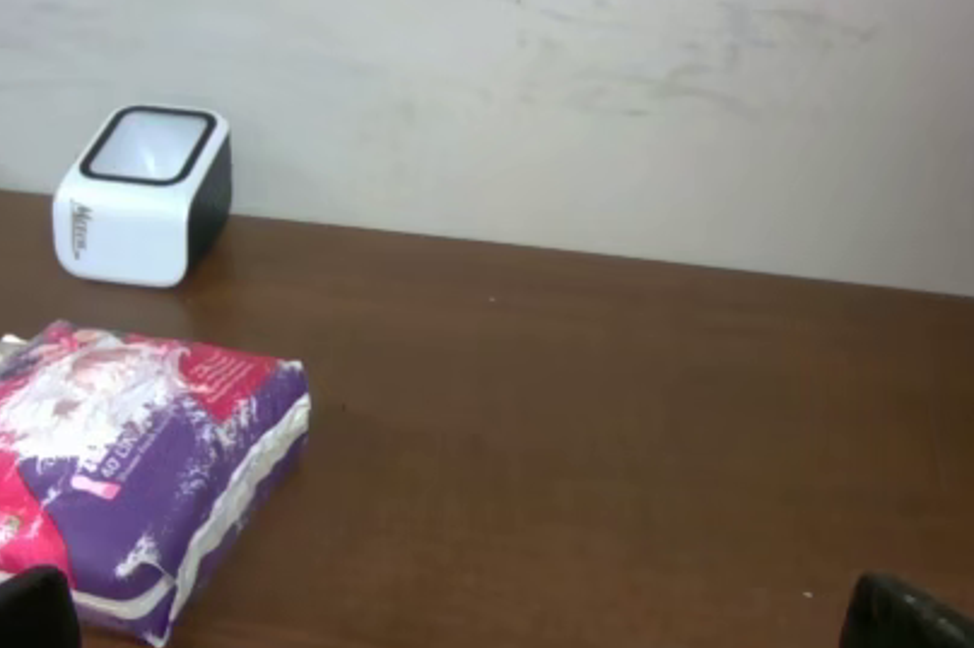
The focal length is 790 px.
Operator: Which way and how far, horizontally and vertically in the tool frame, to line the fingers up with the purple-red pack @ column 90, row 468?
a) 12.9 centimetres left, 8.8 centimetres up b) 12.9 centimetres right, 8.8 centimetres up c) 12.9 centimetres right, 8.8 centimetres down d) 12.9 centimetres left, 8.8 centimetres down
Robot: d
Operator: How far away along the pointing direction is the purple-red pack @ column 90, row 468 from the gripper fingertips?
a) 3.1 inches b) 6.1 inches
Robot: b
